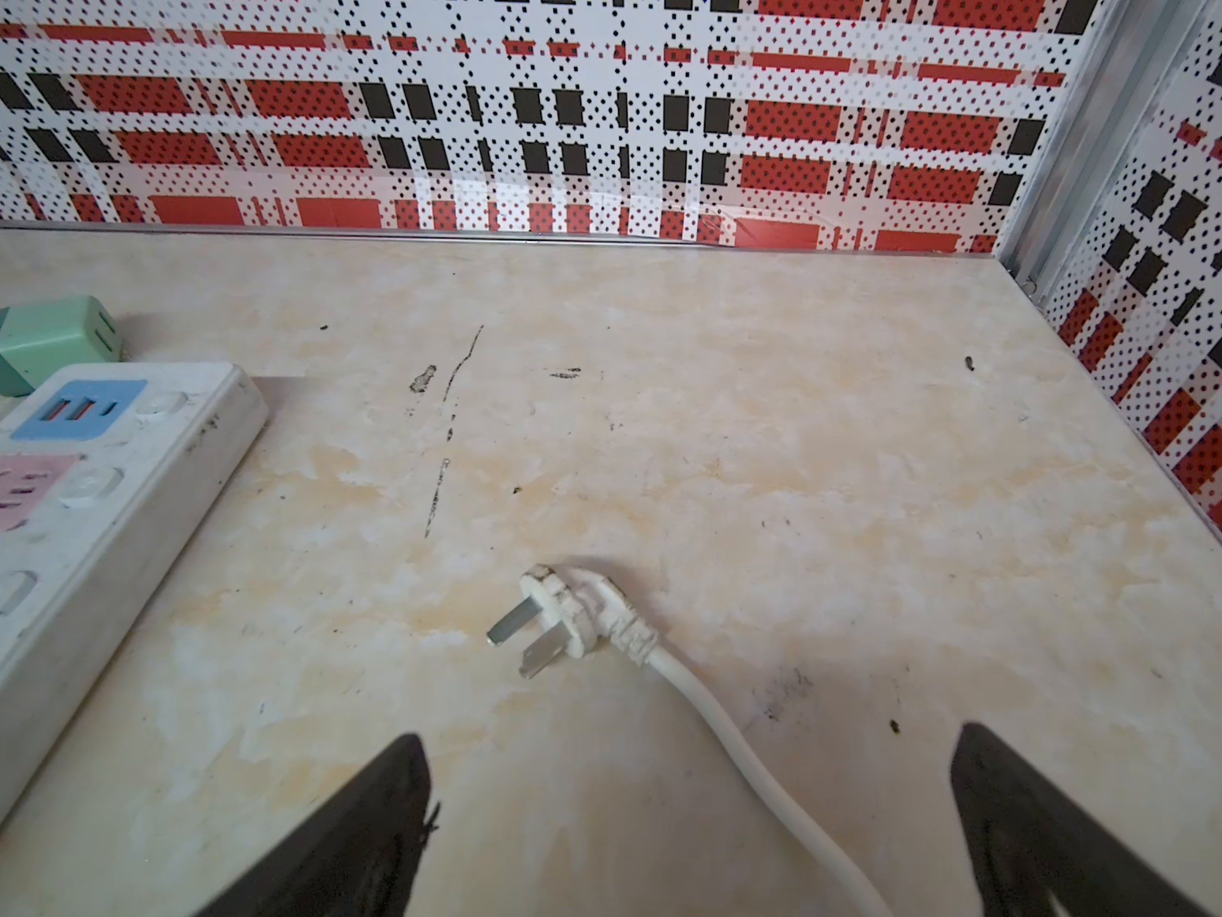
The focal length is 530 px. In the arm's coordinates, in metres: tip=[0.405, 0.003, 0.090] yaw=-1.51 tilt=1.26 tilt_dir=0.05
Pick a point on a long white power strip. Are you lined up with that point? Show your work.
Long white power strip: at (55, 521)
Going straight down, the gripper lands at: (666, 867)
Offset right in the image ≈ -0.218 m
Offset up in the image ≈ 0.088 m
Image right, in the arm's axes = (cos(yaw), sin(yaw)) = (cos(-1.51), sin(-1.51)) = (0.061, -0.998)
Image up, in the arm's axes = (-sin(yaw), cos(yaw)) = (0.998, 0.061)
Move = offset right × image right + offset up × image up = -0.218 × (0.061, -0.998) + 0.088 × (0.998, 0.061) = (0.075, 0.223) m
Goal = tip + move = (0.405, 0.003) + (0.075, 0.223) = (0.480, 0.226) m
Distance to move = √(0.075² + 0.223²) = 0.235 m
Lined up (within 0.02 m)? 0.235 ≥ 0.02, so no
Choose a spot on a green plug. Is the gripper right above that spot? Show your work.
Green plug: at (71, 321)
Going straight down, the gripper lands at: (666, 867)
Offset right in the image ≈ -0.306 m
Offset up in the image ≈ 0.207 m
Image right, in the arm's axes = (cos(yaw), sin(yaw)) = (cos(-1.51), sin(-1.51)) = (0.061, -0.998)
Image up, in the arm's axes = (-sin(yaw), cos(yaw)) = (0.998, 0.061)
Move = offset right × image right + offset up × image up = -0.306 × (0.061, -0.998) + 0.207 × (0.998, 0.061) = (0.188, 0.318) m
Goal = tip + move = (0.405, 0.003) + (0.188, 0.318) = (0.593, 0.321) m
Distance to move = √(0.188² + 0.318²) = 0.369 m
Lined up (within 0.02 m)? 0.369 ≥ 0.02, so no
